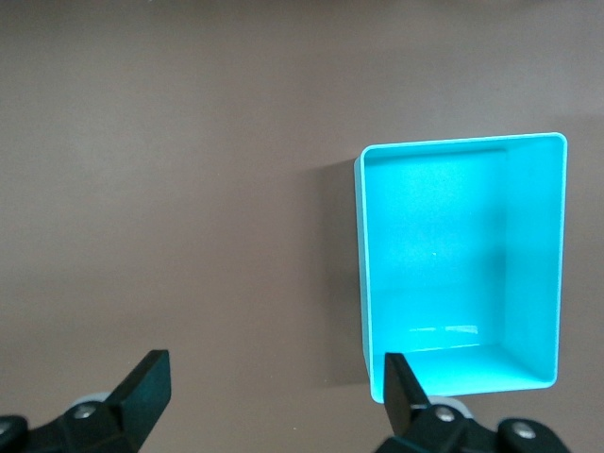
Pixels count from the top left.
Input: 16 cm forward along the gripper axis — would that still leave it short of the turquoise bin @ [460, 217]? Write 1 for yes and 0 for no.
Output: 1
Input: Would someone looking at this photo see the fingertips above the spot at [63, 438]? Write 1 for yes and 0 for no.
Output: 1
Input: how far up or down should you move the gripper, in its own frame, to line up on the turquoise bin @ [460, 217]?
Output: up 3.2 cm
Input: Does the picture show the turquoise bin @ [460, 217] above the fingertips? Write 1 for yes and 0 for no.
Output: 1
